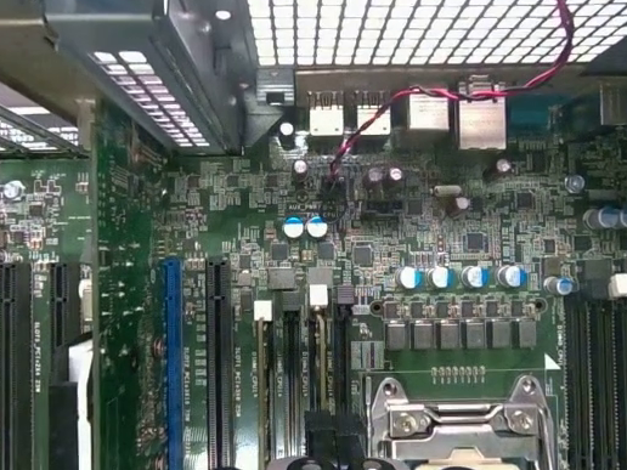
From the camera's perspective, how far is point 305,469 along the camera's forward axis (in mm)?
112

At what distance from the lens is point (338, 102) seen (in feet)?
0.60

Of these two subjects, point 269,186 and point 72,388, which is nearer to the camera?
point 72,388

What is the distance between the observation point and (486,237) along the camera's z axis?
0.649 feet

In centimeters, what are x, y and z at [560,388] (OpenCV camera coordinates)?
(10.1, 6.2, 19.5)

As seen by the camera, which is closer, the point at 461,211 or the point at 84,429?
the point at 84,429

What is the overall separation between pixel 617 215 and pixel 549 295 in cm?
4.1

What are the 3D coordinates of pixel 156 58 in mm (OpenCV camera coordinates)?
(-34, -38, 105)

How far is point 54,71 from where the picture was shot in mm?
108

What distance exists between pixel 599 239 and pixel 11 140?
0.23 metres

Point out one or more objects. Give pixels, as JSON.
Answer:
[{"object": "square silver-topped processor", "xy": [465, 458]}]

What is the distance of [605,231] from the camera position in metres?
0.20

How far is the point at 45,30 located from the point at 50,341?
0.450 ft

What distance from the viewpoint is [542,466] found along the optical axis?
0.19 metres

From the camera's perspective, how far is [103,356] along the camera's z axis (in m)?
0.12

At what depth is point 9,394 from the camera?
0.600ft

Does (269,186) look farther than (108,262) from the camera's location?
Yes

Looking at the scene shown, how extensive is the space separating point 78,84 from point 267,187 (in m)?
0.09
